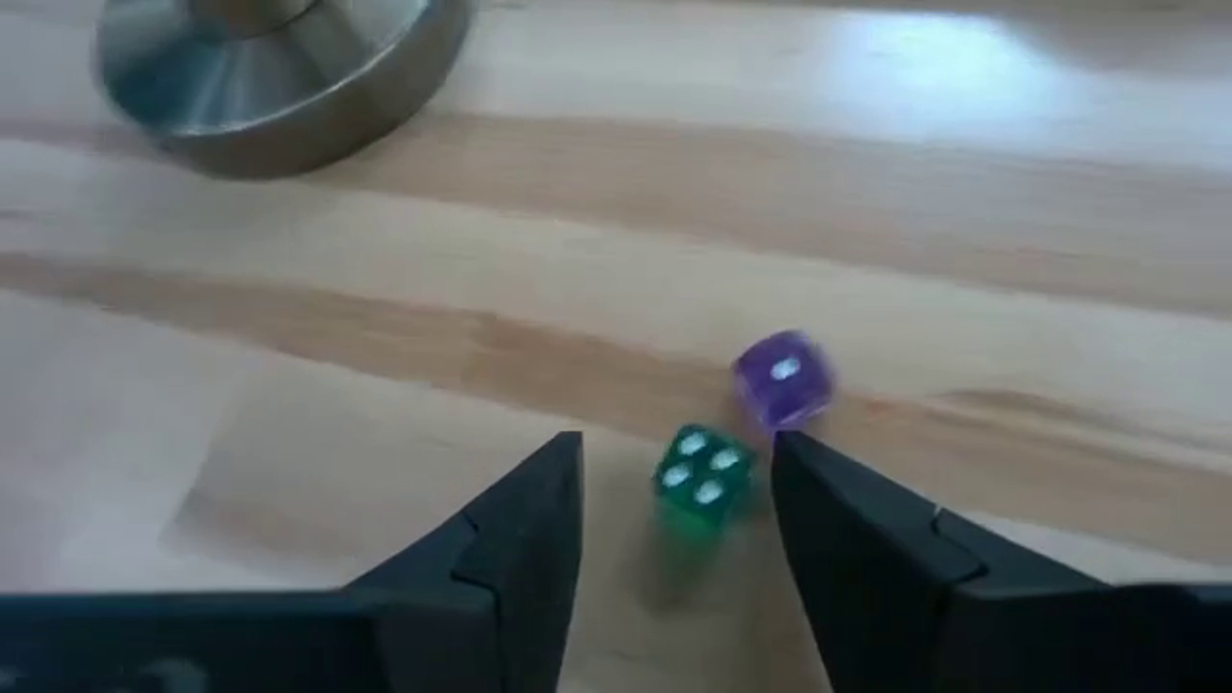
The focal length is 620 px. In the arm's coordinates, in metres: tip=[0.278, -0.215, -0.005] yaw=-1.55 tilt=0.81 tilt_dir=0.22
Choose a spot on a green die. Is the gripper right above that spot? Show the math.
Green die: pixel (703, 474)
Where the gripper would land: (688, 451)
Error right in the picture ~ 0.002 m
Error up in the picture ~ -0.005 m
Picture right, in the arm's axes = (cos(yaw), sin(yaw)) = (cos(-1.55), sin(-1.55)) = (0.021, -1.000)
Picture up, in the arm's axes = (-sin(yaw), cos(yaw)) = (1.000, 0.021)
Move = error right * picture right + error up * picture up = 0.002 * (0.021, -1.000) + (-0.005) * (1.000, 0.021) = (-0.005, -0.002) m
New position = tip + move = (0.278, -0.215) + (-0.005, -0.002) = (0.273, -0.217) m
Length of the move = sqrt((-0.005)**2 + (-0.002)**2) = 0.005 m
Lined up (within 0.02 m)? 0.005 < 0.02, so yes
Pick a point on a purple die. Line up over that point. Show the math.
Purple die: pixel (784, 378)
Where the gripper would land: (688, 451)
Error right in the picture ~ 0.017 m
Error up in the picture ~ 0.012 m
Picture right, in the arm's axes = (cos(yaw), sin(yaw)) = (cos(-1.55), sin(-1.55)) = (0.021, -1.000)
Picture up, in the arm's axes = (-sin(yaw), cos(yaw)) = (1.000, 0.021)
Move = error right * picture right + error up * picture up = 0.017 * (0.021, -1.000) + 0.012 * (1.000, 0.021) = (0.012, -0.017) m
New position = tip + move = (0.278, -0.215) + (0.012, -0.017) = (0.290, -0.232) m
Length of the move = sqrt(0.012**2 + (-0.017)**2) = 0.021 m
Lined up before moving (within 0.02 m)? 0.021 >= 0.02, so no
